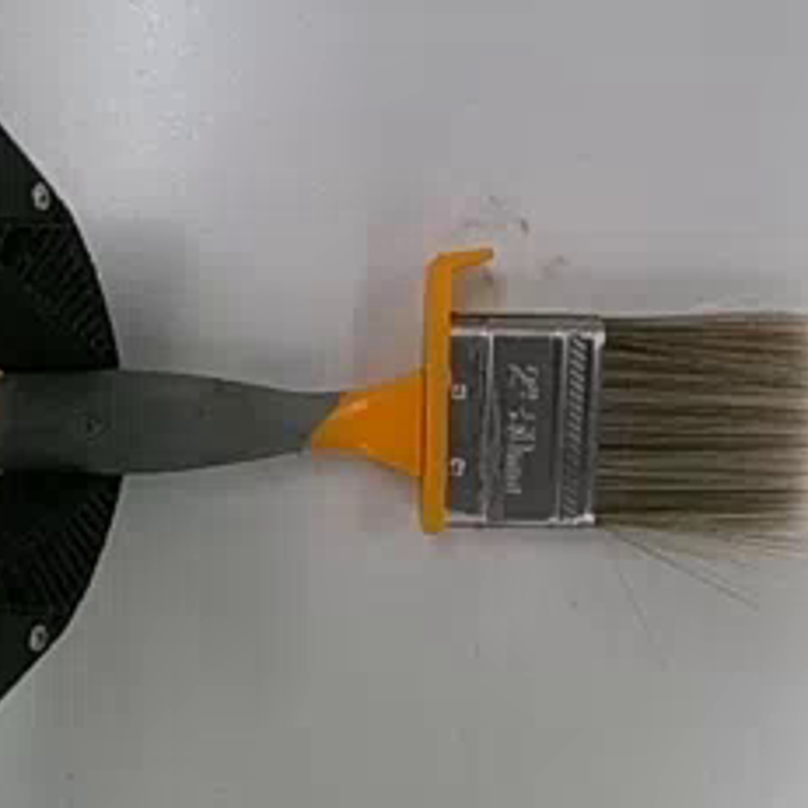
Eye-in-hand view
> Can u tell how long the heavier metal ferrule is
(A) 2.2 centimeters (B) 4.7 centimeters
(B)
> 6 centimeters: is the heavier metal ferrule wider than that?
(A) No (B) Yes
(A)
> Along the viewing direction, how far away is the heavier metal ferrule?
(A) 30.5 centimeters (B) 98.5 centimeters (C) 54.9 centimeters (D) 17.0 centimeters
(D)
